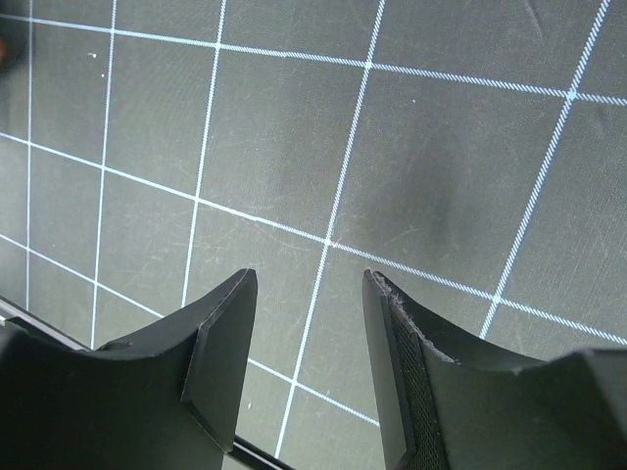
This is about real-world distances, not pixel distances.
Between pixel column 459, row 241 and pixel column 223, row 265, the distance is 6.6in.
From the lens, pixel column 353, row 366 is about 10.0in away.
The depth of pixel column 223, row 265 minus the depth of pixel column 409, row 69 comes out to 3.0in.
